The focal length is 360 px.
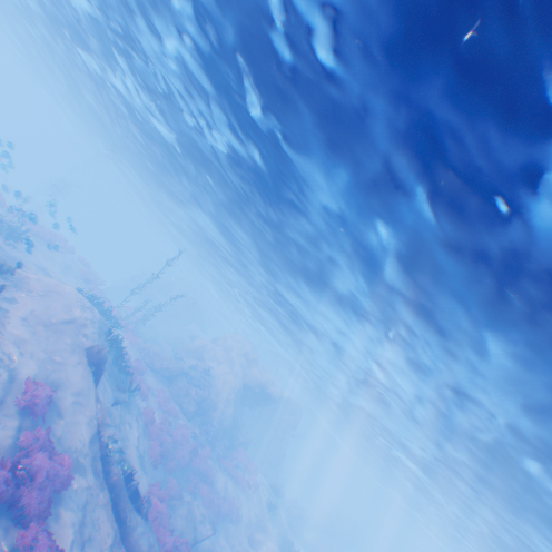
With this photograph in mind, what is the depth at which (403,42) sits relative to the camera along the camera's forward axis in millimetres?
7132

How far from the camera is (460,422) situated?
16.6m

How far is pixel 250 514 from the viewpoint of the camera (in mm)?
25139

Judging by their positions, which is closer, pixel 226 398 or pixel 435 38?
pixel 435 38

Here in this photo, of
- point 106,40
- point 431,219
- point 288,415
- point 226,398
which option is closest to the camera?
point 431,219

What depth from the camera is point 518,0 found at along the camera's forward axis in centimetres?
550

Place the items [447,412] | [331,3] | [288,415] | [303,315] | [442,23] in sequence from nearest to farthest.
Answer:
[442,23] < [331,3] < [447,412] < [303,315] < [288,415]

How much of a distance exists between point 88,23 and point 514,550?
1621 inches

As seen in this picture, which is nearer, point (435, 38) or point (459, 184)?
point (435, 38)

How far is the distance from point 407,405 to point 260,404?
55.4 ft

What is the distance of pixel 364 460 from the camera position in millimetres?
52853

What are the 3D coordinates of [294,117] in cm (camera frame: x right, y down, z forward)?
(51, -474, 1115)

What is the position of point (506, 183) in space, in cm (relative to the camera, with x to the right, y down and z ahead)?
(445, -177, 737)

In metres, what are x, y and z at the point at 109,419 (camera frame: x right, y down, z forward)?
(-6.85, 5.89, 13.82)

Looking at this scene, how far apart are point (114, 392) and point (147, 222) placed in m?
56.8

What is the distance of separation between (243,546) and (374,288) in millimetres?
19869

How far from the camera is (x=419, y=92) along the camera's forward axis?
7.54 m

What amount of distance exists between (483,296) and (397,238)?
280cm

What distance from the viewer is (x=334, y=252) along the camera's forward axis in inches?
591

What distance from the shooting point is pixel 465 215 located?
28.3ft

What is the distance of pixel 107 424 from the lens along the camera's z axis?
13.6 metres

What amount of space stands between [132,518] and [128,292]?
4033 centimetres
